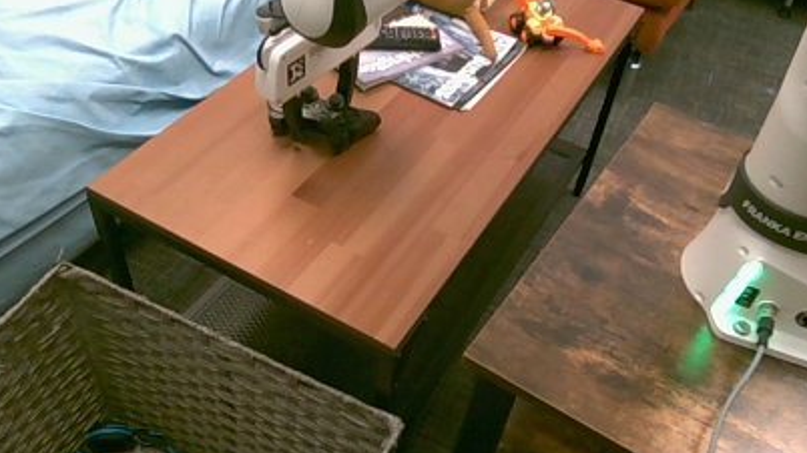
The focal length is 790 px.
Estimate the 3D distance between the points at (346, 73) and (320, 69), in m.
0.077
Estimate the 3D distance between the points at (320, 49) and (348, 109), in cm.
14.2
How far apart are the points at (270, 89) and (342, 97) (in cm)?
17.2
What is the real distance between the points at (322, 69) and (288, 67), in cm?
6.7
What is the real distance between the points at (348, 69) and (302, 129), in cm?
10.2
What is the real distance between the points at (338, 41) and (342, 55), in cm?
21.5
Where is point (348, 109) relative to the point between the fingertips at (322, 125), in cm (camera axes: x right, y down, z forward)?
3.5, -2.4, 1.1
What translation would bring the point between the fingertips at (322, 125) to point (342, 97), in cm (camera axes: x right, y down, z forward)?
2.7, -3.9, 0.4
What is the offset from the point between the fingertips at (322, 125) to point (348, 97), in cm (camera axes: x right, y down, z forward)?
3.6, -3.8, -0.4
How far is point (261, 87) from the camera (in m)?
0.934
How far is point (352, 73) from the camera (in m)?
1.050
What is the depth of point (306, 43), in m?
0.924
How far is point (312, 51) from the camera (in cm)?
94.6
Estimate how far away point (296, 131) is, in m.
1.035
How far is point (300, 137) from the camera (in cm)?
104.0
